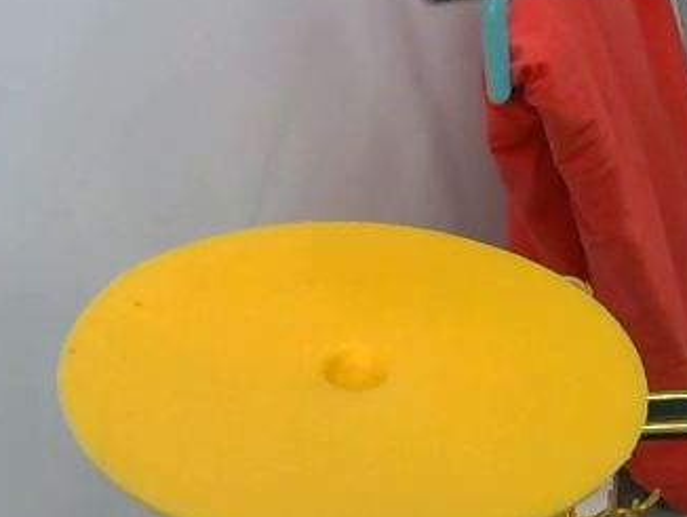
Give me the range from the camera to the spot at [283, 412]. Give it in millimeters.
96 mm
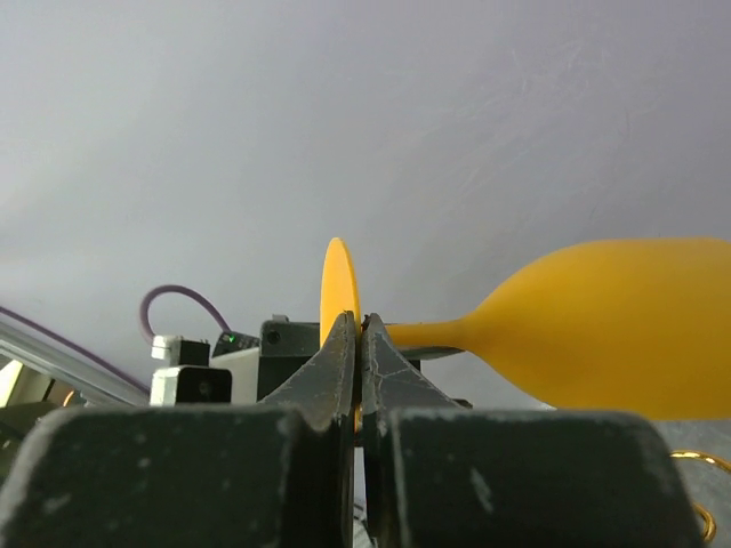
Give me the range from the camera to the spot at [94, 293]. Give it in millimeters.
681 mm
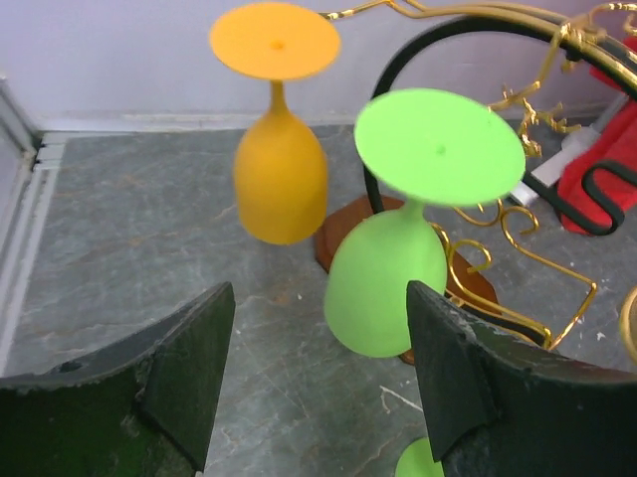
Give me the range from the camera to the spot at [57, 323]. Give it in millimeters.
382 mm
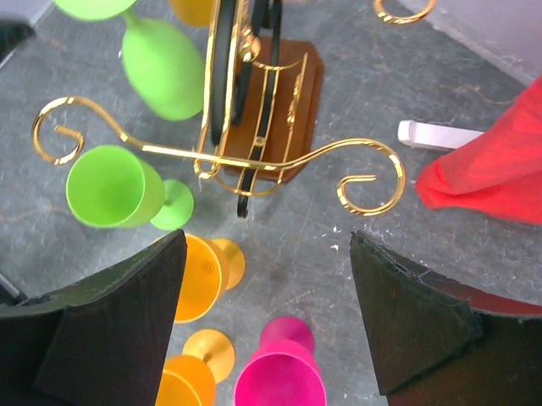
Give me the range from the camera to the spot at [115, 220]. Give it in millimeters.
360 mm
